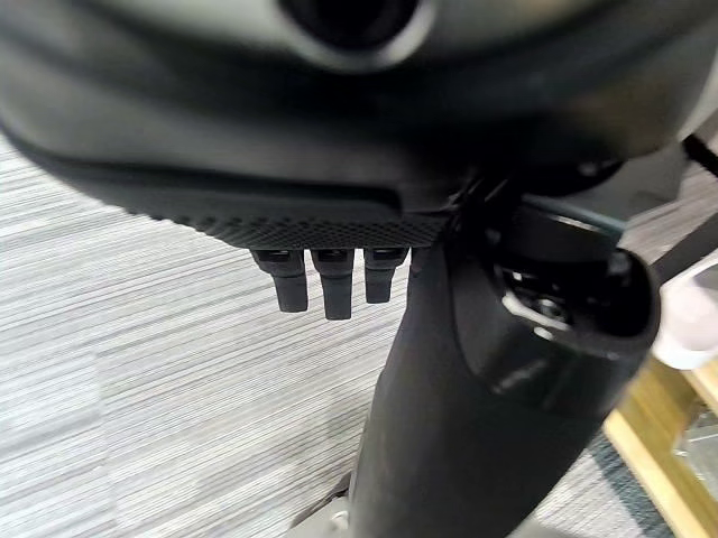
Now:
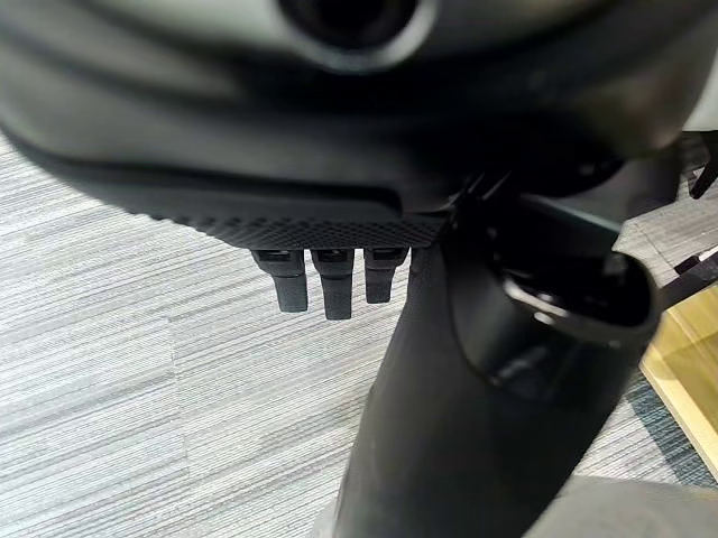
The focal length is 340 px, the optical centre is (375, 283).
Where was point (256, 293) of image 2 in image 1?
[196, 324]
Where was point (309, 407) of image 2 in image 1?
[252, 444]
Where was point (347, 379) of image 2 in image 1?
[294, 412]
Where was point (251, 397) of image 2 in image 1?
[189, 437]
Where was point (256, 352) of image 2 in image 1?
[194, 388]
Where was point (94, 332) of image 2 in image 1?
[9, 371]
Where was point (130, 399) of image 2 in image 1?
[50, 445]
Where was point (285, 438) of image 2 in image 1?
[226, 480]
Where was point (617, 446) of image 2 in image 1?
hidden
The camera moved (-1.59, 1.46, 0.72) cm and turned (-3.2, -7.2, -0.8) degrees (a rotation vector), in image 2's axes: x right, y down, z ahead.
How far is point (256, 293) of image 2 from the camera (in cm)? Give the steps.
In image 1: (196, 324)
Lens distortion: small
Corrected for the turn = (196, 324) rotated by (3.2, 7.2, 0.8) degrees = (248, 301)
Parallax in x = 248 - 256 = -8 px, too small to triangulate
Depth: about 60.3 cm
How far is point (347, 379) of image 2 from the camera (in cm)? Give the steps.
In image 1: (294, 412)
Lens distortion: small
Corrected for the turn = (294, 412) rotated by (3.2, 7.2, 0.8) degrees = (338, 387)
Parallax in x = 338 - 347 = -9 px, too small to triangulate
Depth: about 55.2 cm
